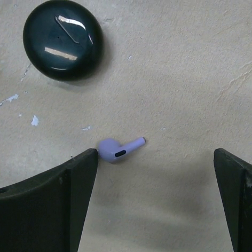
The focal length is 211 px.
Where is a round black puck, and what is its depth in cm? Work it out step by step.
Position in the image: (63, 38)
Edges: (23, 40), (102, 40)
Size in the image = 102 - 23 = 79 px
Physical size ≈ 4.7 cm
Distance = focal length × physical size / size in the image = 211 × 4.7 / 79 = 12.6 cm
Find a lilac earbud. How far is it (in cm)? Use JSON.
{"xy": [119, 149], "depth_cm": 14.3}
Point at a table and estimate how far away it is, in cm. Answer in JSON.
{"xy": [196, 53], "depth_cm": 14.9}
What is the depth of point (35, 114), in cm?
14.9
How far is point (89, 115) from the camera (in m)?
0.151
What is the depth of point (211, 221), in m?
0.165
